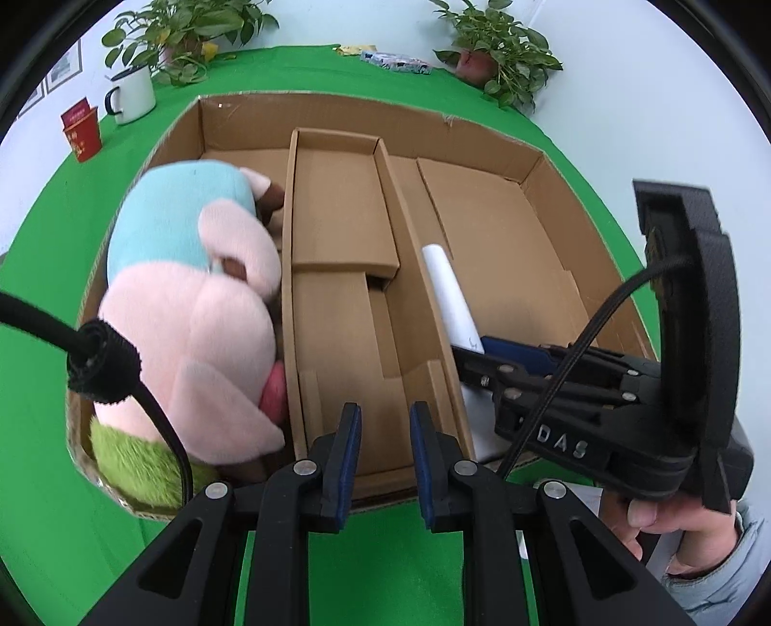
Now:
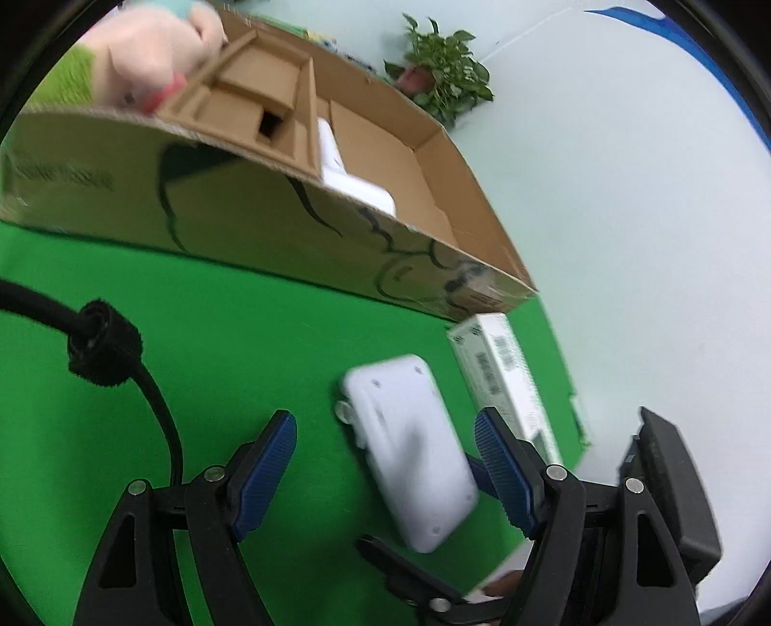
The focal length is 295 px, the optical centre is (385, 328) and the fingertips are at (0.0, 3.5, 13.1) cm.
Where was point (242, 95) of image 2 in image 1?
[333, 270]
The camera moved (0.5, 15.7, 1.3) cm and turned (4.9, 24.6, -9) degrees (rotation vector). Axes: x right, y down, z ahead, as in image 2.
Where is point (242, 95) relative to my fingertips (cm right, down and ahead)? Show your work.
Same point in image 1: (333, 270)
Lens distortion: too large to triangulate
Depth by eye ≈ 16.3 cm
Right of the camera ≈ -11.7 cm
Down from the camera ≈ -19.2 cm
Offset = (right, down, depth) − fingertips = (-11.7, -19.2, 16.3) − (0.0, 3.5, 13.1) = (-11.7, -22.7, 3.2) cm
Between the fingers? no
